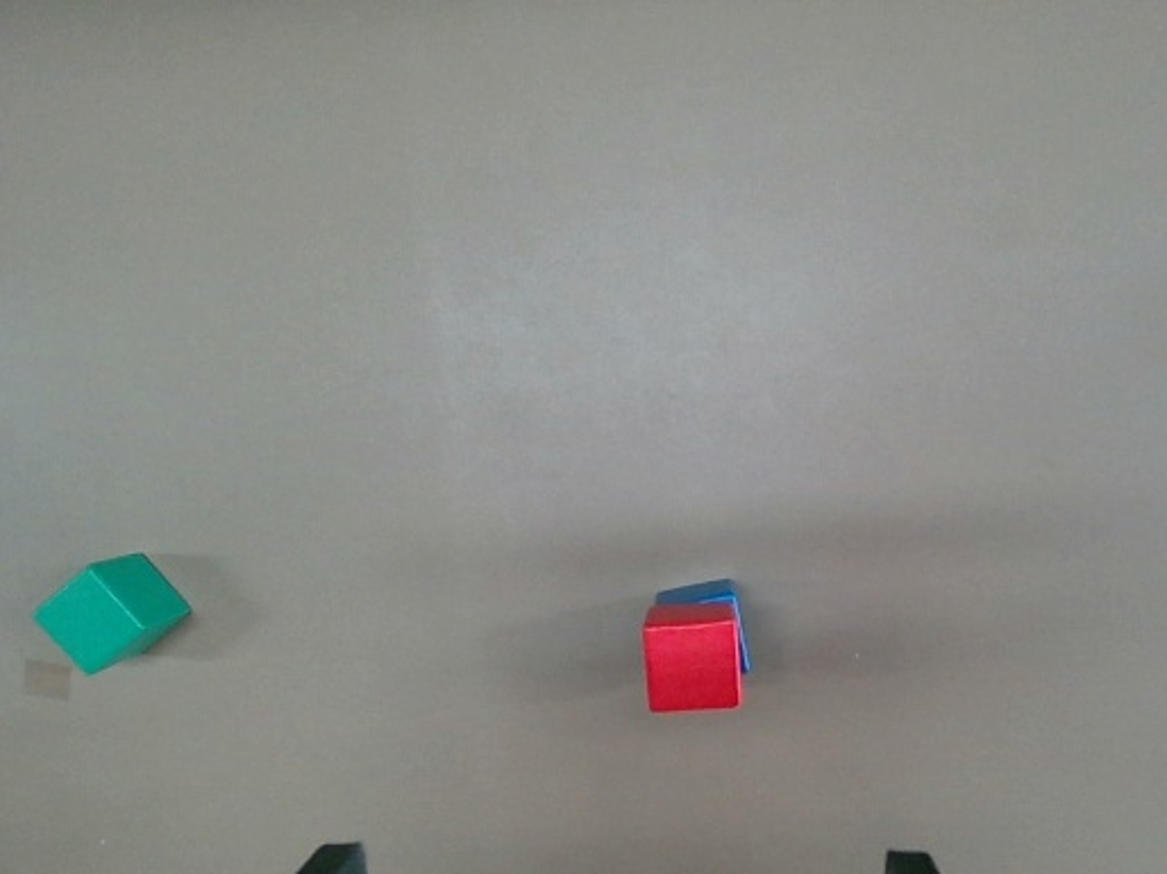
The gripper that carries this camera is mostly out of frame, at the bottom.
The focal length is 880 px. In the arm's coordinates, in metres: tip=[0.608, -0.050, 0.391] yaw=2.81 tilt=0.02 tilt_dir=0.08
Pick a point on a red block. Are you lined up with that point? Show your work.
Red block: at (693, 659)
Where the gripper would land: (677, 566)
Offset right in the image ≈ 0.010 m
Offset up in the image ≈ -0.035 m
Image right, in the arm's axes = (cos(yaw), sin(yaw)) = (cos(2.81), sin(2.81)) = (-0.946, 0.326)
Image up, in the arm's axes = (-sin(yaw), cos(yaw)) = (-0.326, -0.946)
Move = offset right × image right + offset up × image up = 0.010 × (-0.946, 0.326) + (-0.035) × (-0.326, -0.946) = (0.002, 0.036) m
Target = tip + move = (0.608, -0.050) + (0.002, 0.036) = (0.610, -0.014) m
Distance to move = √(0.002² + 0.036²) = 0.036 m
Lined up (within 0.02 m)? 0.036 ≥ 0.02, so no
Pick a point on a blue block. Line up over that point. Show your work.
Blue block: at (718, 591)
Where the gripper would land: (677, 566)
Offset right in the image ≈ 0.025 m
Offset up in the image ≈ -0.011 m
Image right, in the arm's axes = (cos(yaw), sin(yaw)) = (cos(2.81), sin(2.81)) = (-0.946, 0.326)
Image up, in the arm's axes = (-sin(yaw), cos(yaw)) = (-0.326, -0.946)
Move = offset right × image right + offset up × image up = 0.025 × (-0.946, 0.326) + (-0.011) × (-0.326, -0.946) = (-0.020, 0.019) m
Target = tip + move = (0.608, -0.050) + (-0.020, 0.019) = (0.588, -0.031) m
Distance to move = √((-0.020)² + 0.019²) = 0.028 m
Lined up to begin with (within 0.02 m)? 0.028 ≥ 0.02, so no
